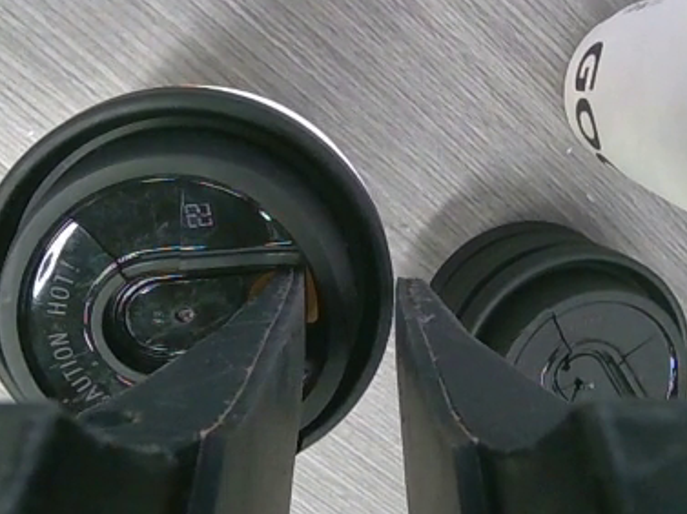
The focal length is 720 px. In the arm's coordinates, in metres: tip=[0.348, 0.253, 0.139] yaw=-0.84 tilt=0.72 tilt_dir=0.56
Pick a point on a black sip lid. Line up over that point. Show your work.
Black sip lid: at (573, 312)
Where the gripper would land: (346, 292)
Error right in the image ≈ 0.081 m
Error up in the image ≈ -0.028 m
Image right, in the arm's axes = (cos(yaw), sin(yaw)) = (cos(-0.84), sin(-0.84)) = (0.667, -0.745)
Image up, in the arm's axes = (-sin(yaw), cos(yaw)) = (0.745, 0.667)
Move = error right · image right + error up · image up = 0.081 · (0.667, -0.745) + (-0.028) · (0.745, 0.667) = (0.033, -0.079) m
Target = tip + move = (0.348, 0.253) + (0.033, -0.079) = (0.381, 0.174) m
Length of the move = √(0.033² + (-0.079)²) = 0.086 m
Lined up before the move (within 0.02 m)? 0.086 ≥ 0.02, so no
